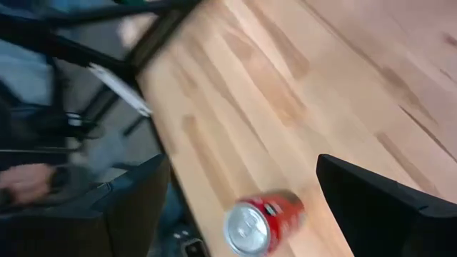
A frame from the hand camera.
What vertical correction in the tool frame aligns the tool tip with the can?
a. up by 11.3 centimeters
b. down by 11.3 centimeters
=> b
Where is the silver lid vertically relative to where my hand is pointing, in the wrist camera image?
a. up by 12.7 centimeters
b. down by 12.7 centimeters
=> b
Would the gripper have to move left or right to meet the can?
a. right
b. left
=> a
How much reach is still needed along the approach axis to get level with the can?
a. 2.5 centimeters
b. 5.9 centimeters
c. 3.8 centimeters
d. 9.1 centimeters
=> d
